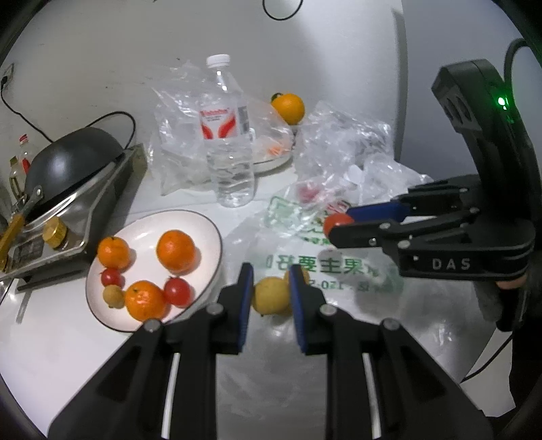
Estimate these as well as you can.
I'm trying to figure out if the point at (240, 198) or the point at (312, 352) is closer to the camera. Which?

the point at (312, 352)

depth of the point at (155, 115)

31.8 centimeters

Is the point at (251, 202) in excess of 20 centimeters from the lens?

yep

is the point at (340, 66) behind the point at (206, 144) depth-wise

yep

